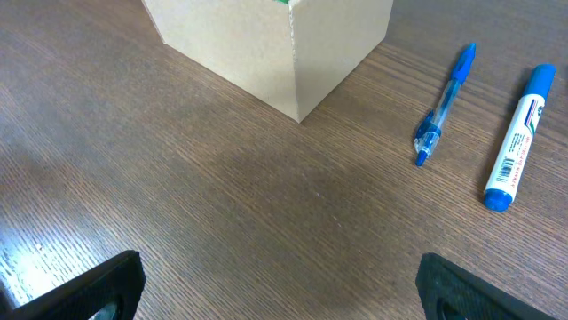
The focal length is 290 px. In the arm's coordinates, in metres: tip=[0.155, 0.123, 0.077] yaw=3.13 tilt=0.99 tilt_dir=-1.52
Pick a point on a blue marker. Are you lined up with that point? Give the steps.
Blue marker: pixel (501, 187)
Spot straight below the gripper: (296, 297)
Gap right in the image ≈ 0.131 m
Gap up in the image ≈ 0.061 m
Image right, in the arm's axes = (cos(yaw), sin(yaw)) = (cos(3.13), sin(3.13)) = (-1.000, 0.012)
Image up, in the arm's axes = (-sin(yaw), cos(yaw)) = (-0.012, -1.000)
Move = gap right * image right + gap up * image up = 0.131 * (-1.000, 0.012) + 0.061 * (-0.012, -1.000) = (-0.132, -0.059) m
New position = tip + move = (0.155, 0.123) + (-0.132, -0.059) = (0.023, 0.064) m
Distance to move = sqrt((-0.132)^2 + (-0.059)^2) = 0.145 m
Lined up (within 0.02 m)? 0.145 >= 0.02, so no
